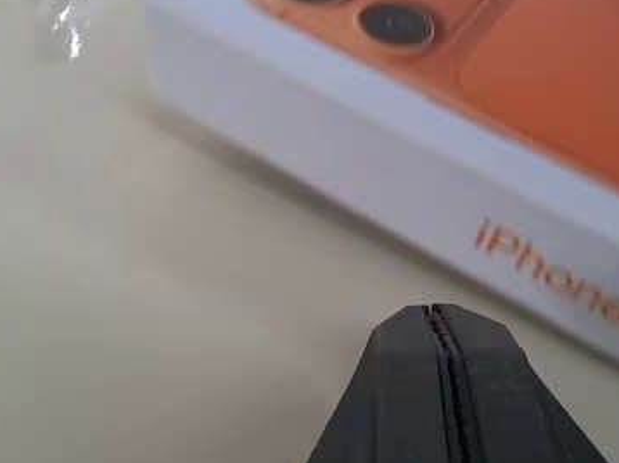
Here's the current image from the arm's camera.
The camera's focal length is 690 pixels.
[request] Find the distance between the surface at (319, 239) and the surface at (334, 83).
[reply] Approximately 3.3 cm.
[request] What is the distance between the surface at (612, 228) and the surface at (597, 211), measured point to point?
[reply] Looks like 0.4 cm.
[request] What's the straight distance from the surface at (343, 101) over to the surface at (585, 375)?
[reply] My estimate is 6.3 cm.
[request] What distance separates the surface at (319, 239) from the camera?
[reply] 13.5 cm.
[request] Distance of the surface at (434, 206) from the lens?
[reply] 11.5 cm or so.
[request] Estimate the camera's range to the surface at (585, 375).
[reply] I'd estimate 11.6 cm.
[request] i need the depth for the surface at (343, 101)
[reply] Depth: 11.3 cm.
